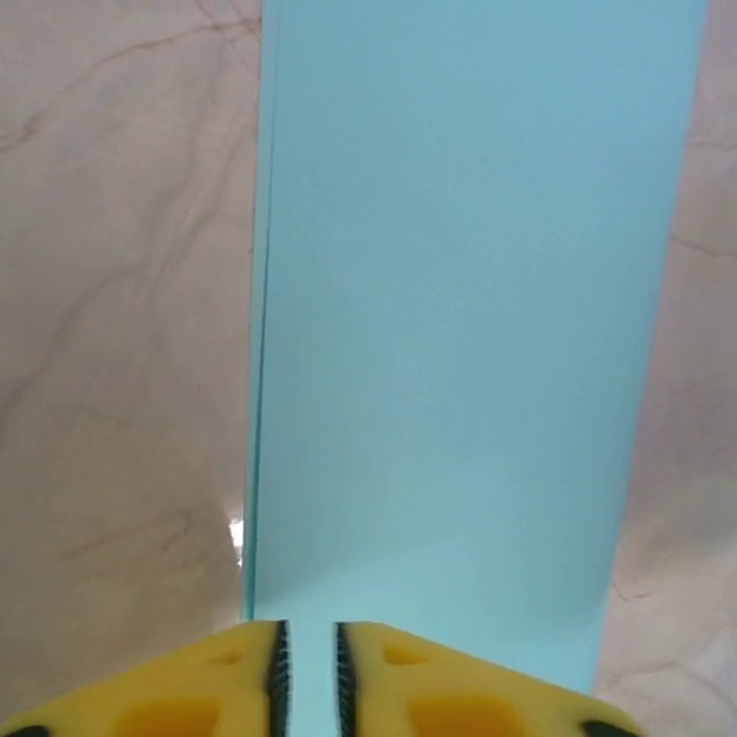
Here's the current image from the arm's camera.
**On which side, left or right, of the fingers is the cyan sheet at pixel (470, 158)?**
right

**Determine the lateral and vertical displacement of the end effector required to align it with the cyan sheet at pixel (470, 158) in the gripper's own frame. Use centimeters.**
right: 2.7, up: 6.1

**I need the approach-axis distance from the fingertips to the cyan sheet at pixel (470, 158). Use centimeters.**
4.7

